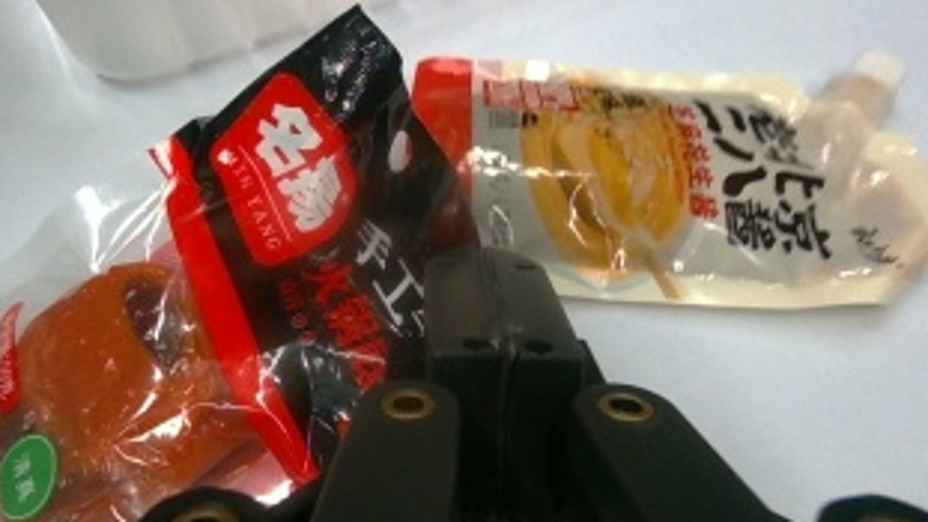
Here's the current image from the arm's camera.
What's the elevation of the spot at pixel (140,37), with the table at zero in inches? Its height is 0.9 inches.
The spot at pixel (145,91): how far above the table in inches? It's 0.0 inches up.
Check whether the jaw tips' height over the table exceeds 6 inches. No
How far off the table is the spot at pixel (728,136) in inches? Its height is 0.6 inches.
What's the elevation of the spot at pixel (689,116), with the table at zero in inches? Its height is 0.6 inches.
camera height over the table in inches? The camera is at 6.4 inches.
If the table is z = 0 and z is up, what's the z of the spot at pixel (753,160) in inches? Its height is 0.6 inches.
